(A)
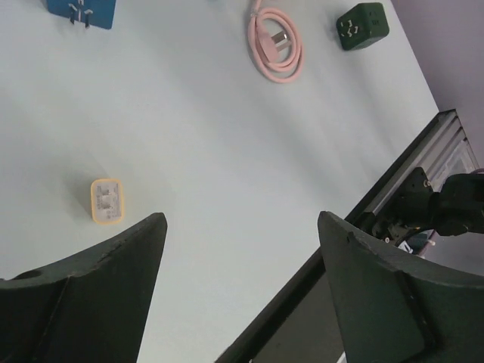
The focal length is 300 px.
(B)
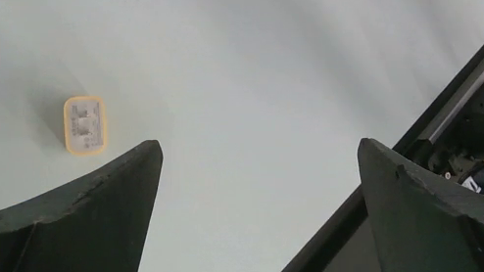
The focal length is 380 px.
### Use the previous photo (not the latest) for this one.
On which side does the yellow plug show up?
left

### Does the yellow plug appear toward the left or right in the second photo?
left

